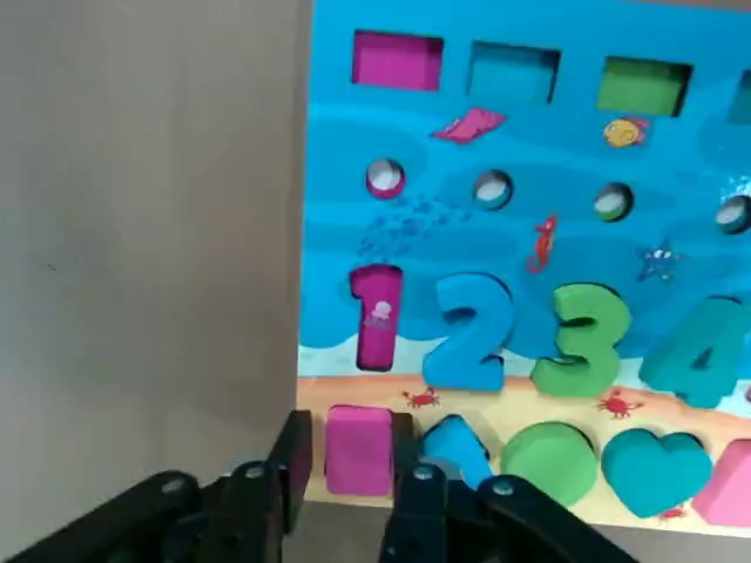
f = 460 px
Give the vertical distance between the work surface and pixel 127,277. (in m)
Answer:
0.00
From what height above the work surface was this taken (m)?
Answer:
0.15
